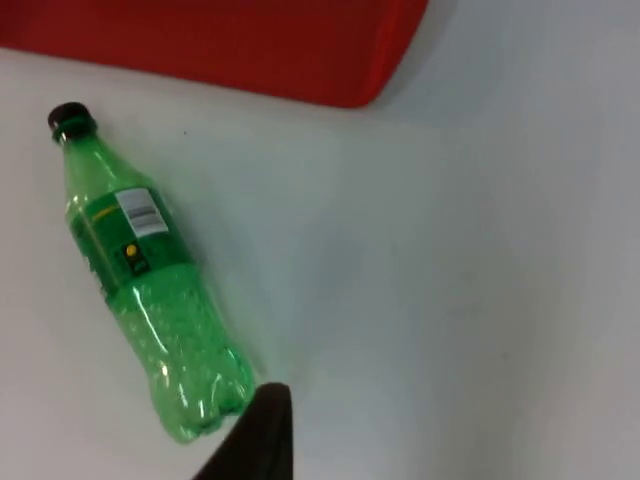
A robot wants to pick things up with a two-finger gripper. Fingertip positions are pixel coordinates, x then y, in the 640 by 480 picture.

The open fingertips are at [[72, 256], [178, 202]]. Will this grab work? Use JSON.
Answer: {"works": true}

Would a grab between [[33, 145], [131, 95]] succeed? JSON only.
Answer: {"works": false, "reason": "off_balance"}

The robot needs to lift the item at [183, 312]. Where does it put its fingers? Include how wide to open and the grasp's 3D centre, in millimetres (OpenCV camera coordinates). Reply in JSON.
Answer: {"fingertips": [[85, 284], [194, 227]], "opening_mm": 82, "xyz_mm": [-120, -1, 412]}

